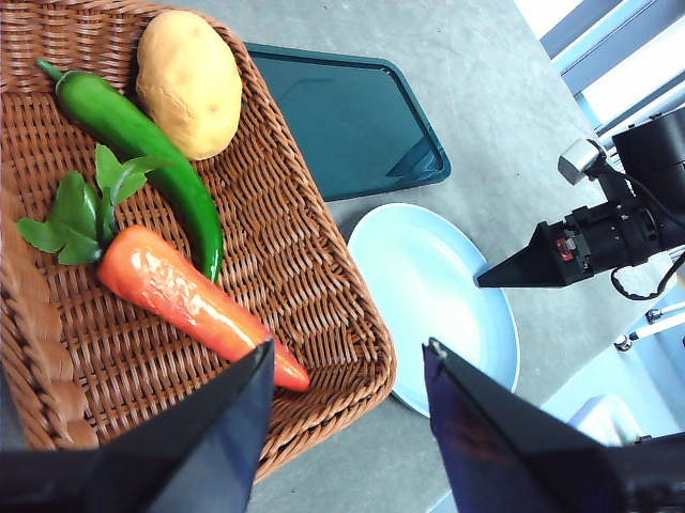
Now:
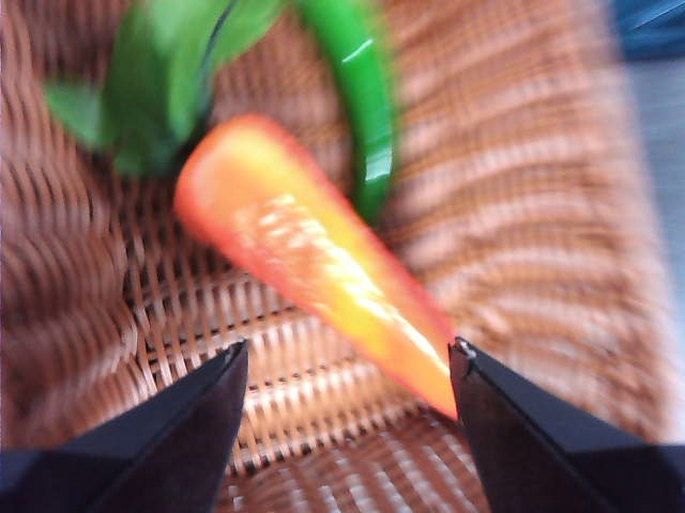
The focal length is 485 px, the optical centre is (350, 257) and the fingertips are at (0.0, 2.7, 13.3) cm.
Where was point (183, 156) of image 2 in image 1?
[104, 249]
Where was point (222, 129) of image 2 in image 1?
[125, 231]
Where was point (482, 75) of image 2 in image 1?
[264, 201]
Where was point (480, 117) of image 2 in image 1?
[266, 223]
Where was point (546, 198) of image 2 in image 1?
[308, 258]
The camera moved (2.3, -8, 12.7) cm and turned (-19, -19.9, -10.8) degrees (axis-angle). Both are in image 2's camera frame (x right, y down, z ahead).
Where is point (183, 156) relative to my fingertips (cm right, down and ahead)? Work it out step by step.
Same point in image 1: (104, 249)
Lens distortion: small
Corrected for the turn = (104, 249) rotated by (19, 19.9, 10.8) degrees = (301, 60)
Parallax in x = 301 - 183 = 118 px
Pixels from centre = 301 - 350 = -49 px
Depth = (focal length * move right - pixels from centre * move ahead) / parallax = (485 * 2.3 - (-49) * 12.7) / 118 = (1115.5 - (-622.3)) / 118 = 1737.8 / 118 = 14.7 cm
Right of the camera = (x - centre x) * depth / focal length = (183 - 350) * 14.7 / 485 = -5.1 cm
Down from the camera = (y - centre y) * depth / focal length = (156 - 257) * 14.7 / 485 = -3.1 cm
Offset = (right, down, depth) - fingertips = (-5.1, -3.1, 14.7) - (0.0, 2.7, 13.3) = (-5.1, -5.8, 1.4) cm
Would closing now pinch that exact spot? no
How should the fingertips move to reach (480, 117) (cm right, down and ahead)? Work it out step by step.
Same point in image 1: (266, 223)
Lens distortion: small
Corrected for the turn = (266, 223) rotated by (19, 19.9, 10.8) degrees = (462, 50)
Parallax in y = 50 - 117 = -67 px
Pixels from centre = 50 - 257 = -207 px
Depth = (focal length * move down - pixels from centre * move ahead) / parallax = (485 * (-8) - (-207) * 12.7) / (-67) = (-3880 - (-2628.9)) / (-67) = -1251.1 / (-67) = 18.7 cm
Right of the camera = (x - centre x) * depth / focal length = (480 - 350) * 18.7 / 485 = 5.0 cm
Down from the camera = (y - centre y) * depth / focal length = (117 - 257) * 18.7 / 485 = -5.4 cm
Offset = (right, down, depth) - fingertips = (5.0, -5.4, 18.7) - (0.0, 2.7, 13.3) = (5.0, -8.1, 5.4) cm
Would closing now pinch that exact spot? no
